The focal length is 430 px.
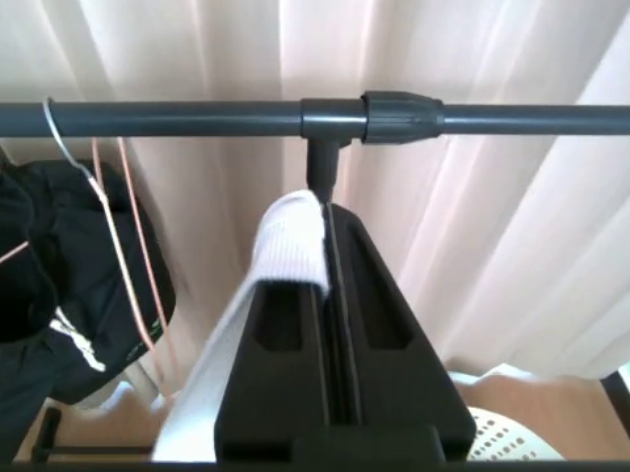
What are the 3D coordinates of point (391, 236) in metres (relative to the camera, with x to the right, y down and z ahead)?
(0.142, 0.002, 0.810)

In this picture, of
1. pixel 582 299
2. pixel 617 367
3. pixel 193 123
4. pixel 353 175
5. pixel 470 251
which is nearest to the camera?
pixel 193 123

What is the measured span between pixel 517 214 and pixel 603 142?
168mm

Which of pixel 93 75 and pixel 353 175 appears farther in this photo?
pixel 353 175

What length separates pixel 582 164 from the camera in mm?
670

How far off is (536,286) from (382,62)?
2.114 ft

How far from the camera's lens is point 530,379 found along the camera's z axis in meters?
1.409

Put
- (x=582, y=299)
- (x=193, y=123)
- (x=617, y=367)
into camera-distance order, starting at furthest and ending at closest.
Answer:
(x=617, y=367) → (x=582, y=299) → (x=193, y=123)

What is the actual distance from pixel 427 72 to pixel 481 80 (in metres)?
0.069

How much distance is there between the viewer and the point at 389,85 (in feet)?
1.861

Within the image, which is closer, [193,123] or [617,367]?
[193,123]

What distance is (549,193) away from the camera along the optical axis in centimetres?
71.7

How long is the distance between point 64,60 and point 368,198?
0.486 meters

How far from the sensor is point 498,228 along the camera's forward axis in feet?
2.586

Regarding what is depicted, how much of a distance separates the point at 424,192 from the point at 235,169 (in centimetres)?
30.7

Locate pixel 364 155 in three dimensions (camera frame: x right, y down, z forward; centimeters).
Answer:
(7.5, -12.4, 66.8)

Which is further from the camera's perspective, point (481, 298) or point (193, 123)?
point (481, 298)

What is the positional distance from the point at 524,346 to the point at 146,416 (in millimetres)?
1103

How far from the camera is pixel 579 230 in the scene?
793mm

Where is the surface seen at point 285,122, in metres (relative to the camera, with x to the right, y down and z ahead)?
(-0.019, -0.072, 0.273)

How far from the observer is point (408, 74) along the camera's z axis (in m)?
0.553

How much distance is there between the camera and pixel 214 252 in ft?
2.759

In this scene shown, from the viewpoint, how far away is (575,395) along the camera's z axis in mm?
1380
